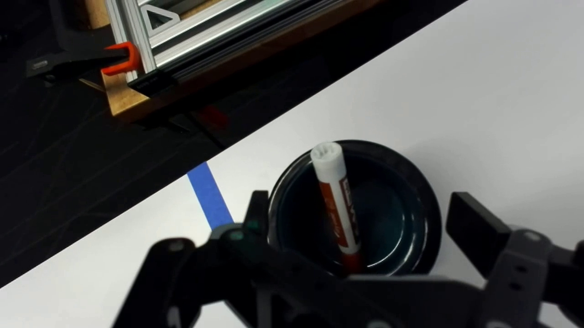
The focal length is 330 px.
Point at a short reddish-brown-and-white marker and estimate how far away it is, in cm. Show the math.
Position in the image: (337, 205)
Edges: (326, 210), (352, 205)
Size in pixels = √((352 - 326)² + (210 - 205)²) = 26 px
Real size ≈ 1.6 cm
Depth = focal length × real size / size in pixels = 330 × 1.6 / 26 = 20.3 cm
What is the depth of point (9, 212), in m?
1.402
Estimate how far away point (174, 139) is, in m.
1.226
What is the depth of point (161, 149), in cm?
123.6
